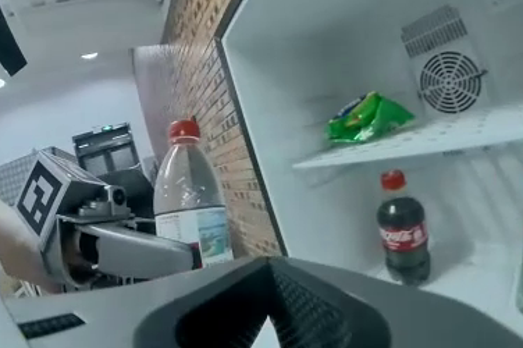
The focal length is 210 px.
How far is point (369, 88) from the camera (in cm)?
32.0
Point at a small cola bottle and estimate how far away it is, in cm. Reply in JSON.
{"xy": [399, 230], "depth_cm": 21.9}
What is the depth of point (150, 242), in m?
0.131
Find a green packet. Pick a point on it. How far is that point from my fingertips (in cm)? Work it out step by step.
Where the fingertips would meet: at (257, 249), depth ≈ 10.7 cm
Green packet: at (370, 117), depth ≈ 24.4 cm
Forward = object depth - fingertip depth = 24.4 - 10.7 = 13.7 cm
Right of the fingertips ≈ 13.0 cm
Down from the fingertips ≈ -9.4 cm
Distance = sqrt(forward^2 + right^2 + down^2) = sqrt(13.7^2 + 13.0^2 + (-9.4)^2) = 21.1 cm
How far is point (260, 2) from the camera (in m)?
0.202
